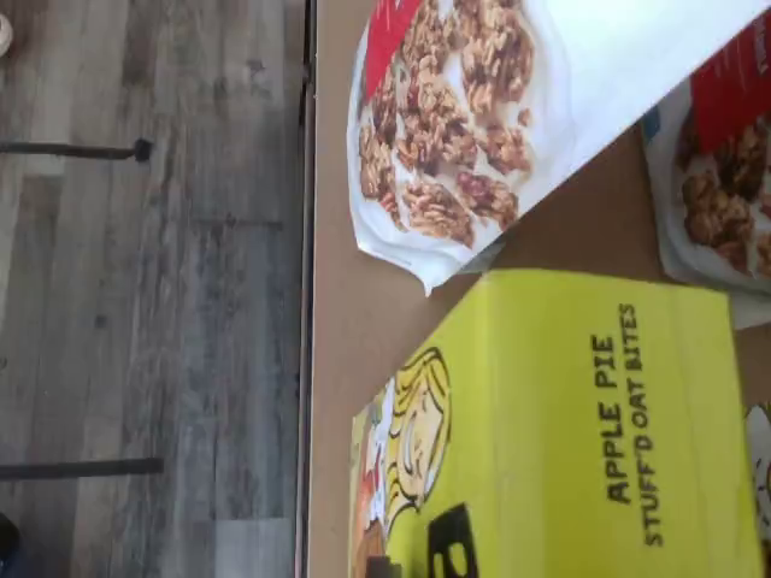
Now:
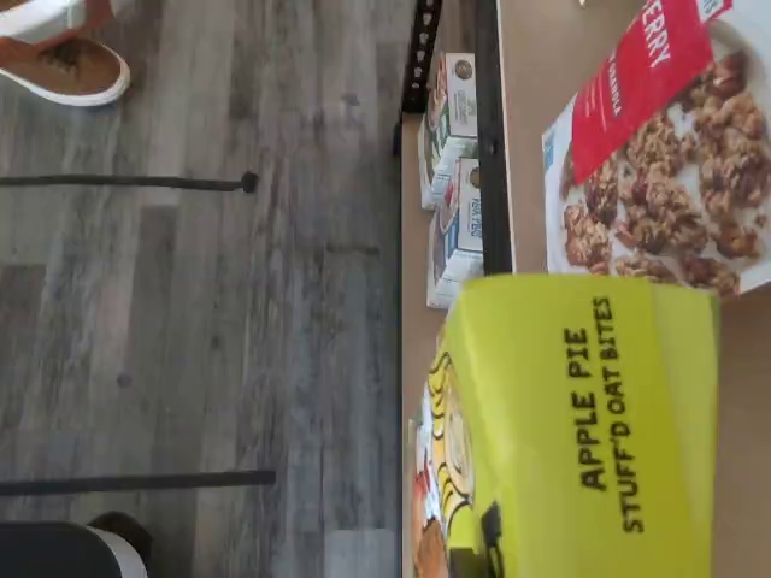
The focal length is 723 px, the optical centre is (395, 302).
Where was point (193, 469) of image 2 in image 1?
[73, 457]
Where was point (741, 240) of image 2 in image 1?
[509, 147]
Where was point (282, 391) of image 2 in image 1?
[173, 374]
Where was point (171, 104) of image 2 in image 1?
[59, 66]
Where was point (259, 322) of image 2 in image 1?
[150, 299]
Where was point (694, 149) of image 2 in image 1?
[455, 32]
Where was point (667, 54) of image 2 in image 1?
out of view
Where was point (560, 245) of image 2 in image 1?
[357, 176]
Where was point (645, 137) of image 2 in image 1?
[416, 28]
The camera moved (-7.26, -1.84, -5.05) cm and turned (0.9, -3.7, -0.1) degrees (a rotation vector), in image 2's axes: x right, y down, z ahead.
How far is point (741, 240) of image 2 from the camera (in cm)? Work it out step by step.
Same point in image 1: (509, 147)
Lens distortion: small
With the camera's turn undone = (509, 147) rotated by (-0.9, 3.7, 0.1) degrees = (557, 157)
Parallax in x = 557 - 741 = -184 px
Pixels from centre = 557 - 395 = 162 px
Depth = (focal length × move right - pixels from centre × move ahead) / parallax = (723 × (-7.26) - 162 × (-5.05)) / (-184) = (-5248.98 - (-818.1)) / (-184) = -4430.88 / (-184) = 24.1 cm
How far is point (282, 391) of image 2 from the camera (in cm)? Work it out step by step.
Same point in image 1: (173, 374)
Lens distortion: small
With the camera's turn undone = (173, 374) rotated by (-0.9, 3.7, 0.1) degrees = (223, 384)
Parallax in x = 223 - 282 = -59 px
Pixels from centre = 223 - 395 = -172 px
Depth = (focal length × move right - pixels from centre × move ahead) / parallax = (723 × (-7.26) - (-172) × (-5.05)) / (-59) = (-5248.98 - 868.6) / (-59) = -6117.58 / (-59) = 103.7 cm
